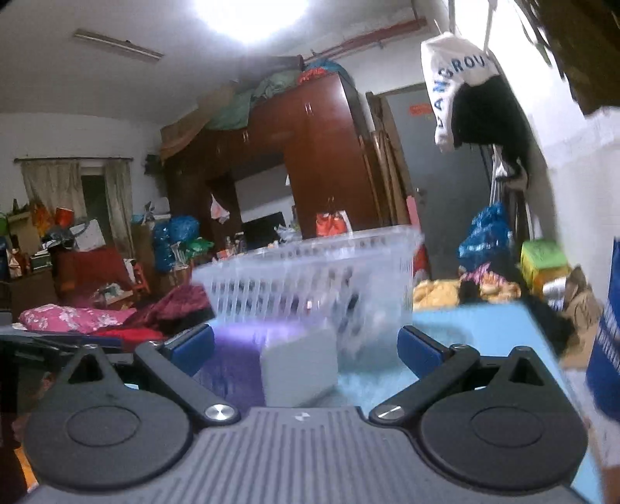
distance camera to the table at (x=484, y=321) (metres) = 0.31
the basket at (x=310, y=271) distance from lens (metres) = 0.27
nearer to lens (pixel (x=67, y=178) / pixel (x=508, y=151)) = pixel (x=508, y=151)
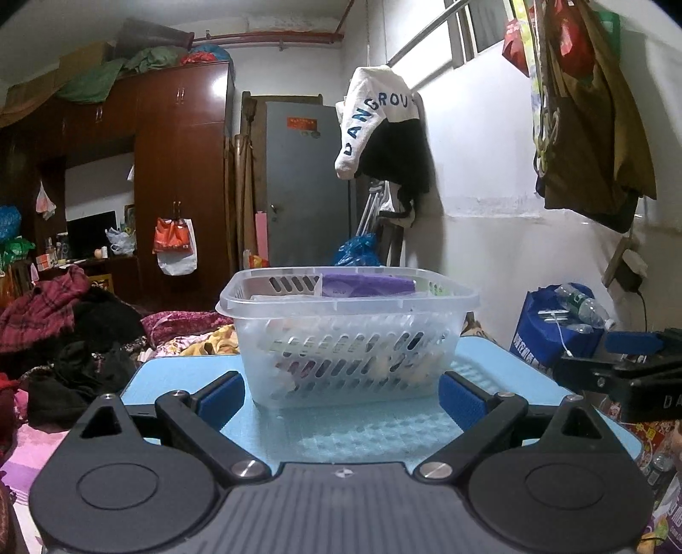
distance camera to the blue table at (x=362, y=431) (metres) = 0.30
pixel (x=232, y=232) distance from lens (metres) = 2.41
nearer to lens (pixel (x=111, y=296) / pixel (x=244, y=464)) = pixel (x=244, y=464)
